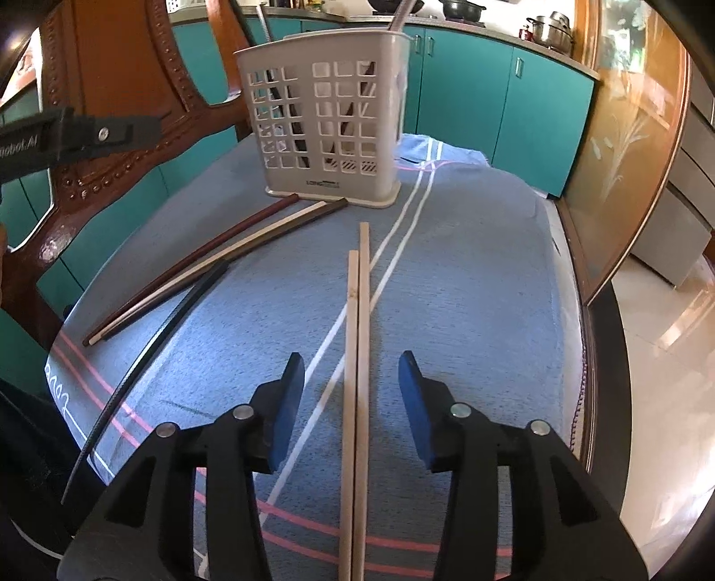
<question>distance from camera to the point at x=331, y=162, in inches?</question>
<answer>9 inches.</answer>
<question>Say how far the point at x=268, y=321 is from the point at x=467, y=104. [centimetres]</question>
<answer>142 centimetres.</answer>
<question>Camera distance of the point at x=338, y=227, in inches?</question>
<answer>9 inches.</answer>
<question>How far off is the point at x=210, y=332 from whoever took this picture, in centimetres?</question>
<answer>15 centimetres.</answer>
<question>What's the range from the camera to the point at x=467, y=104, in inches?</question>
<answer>41 inches.</answer>
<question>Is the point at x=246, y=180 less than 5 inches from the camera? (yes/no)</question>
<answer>No.</answer>
